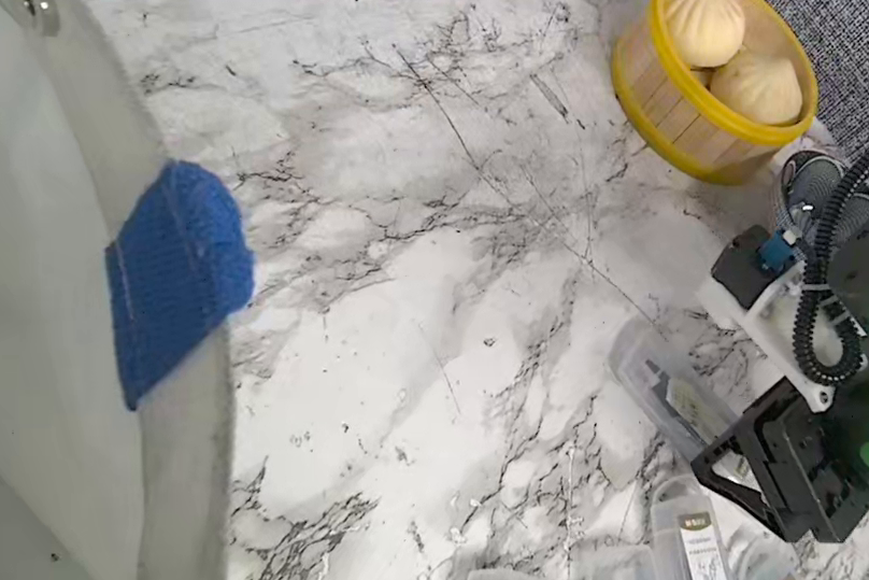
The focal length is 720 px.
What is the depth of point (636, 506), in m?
0.43
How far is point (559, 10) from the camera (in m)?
0.60
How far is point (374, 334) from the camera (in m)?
0.40
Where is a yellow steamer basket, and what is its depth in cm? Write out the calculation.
Location: (712, 142)
Edge pixels: (650, 3), (774, 151)
Span in the image = sqrt((774 - 650)^2 + (151 - 3)^2) = 193 px
Real span: about 14.1 cm
Depth = focal length * real span / span in the image = 720 * 14.1 / 193 = 52.6 cm
